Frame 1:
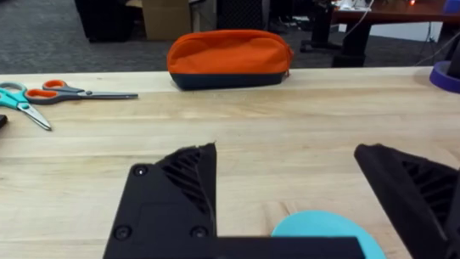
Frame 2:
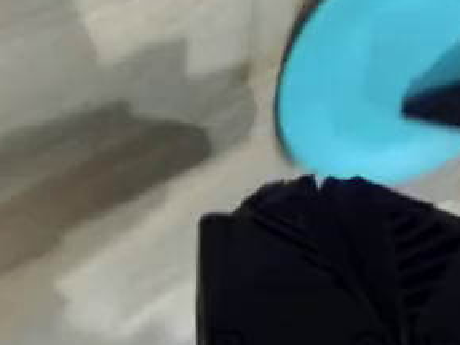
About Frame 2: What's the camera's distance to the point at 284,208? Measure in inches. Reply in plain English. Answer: Measured from the camera, the point at 284,208 is 6.9 in away.
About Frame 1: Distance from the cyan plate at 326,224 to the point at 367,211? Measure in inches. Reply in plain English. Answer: Straight-line distance, the point at 367,211 to the cyan plate at 326,224: 2.4 in.
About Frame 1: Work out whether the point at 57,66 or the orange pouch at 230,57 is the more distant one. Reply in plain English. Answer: From the camera's viewpoint, the farther of the point at 57,66 and the orange pouch at 230,57 is the point at 57,66.
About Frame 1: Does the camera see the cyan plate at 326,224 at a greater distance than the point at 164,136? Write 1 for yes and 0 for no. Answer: 0
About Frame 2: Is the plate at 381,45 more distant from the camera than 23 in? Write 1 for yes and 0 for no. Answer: 0
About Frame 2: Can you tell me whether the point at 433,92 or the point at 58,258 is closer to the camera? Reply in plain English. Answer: Looking at the point at 433,92 and the point at 58,258, the camera sits closer to the point at 58,258.
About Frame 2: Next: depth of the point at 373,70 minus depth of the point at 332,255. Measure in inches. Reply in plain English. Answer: Taking the point at 332,255 as the reference, the point at 373,70 is farther away by 3.7 in.
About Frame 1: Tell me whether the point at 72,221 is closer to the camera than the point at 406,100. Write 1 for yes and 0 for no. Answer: 1
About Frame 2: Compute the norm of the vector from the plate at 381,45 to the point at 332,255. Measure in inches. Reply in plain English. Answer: A straight line from the plate at 381,45 to the point at 332,255 would be 4.7 in long.
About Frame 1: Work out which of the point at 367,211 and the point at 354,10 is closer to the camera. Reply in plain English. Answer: Out of the point at 367,211 and the point at 354,10, closest to the camera is the point at 367,211.
